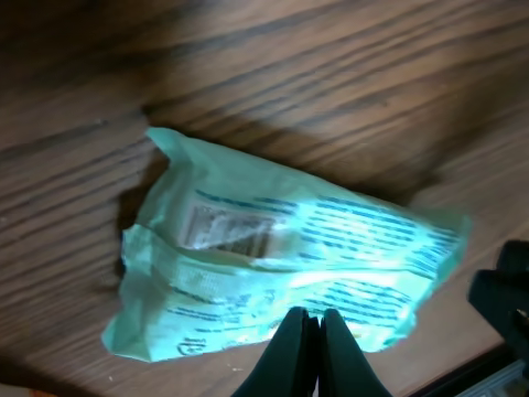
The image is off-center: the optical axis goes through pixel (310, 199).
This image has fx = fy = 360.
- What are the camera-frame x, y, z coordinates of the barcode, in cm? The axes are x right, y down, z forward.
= -2.4, 0.9, 10.0
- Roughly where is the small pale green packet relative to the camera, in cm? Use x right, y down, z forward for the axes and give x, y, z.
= -1.6, 1.3, 10.5
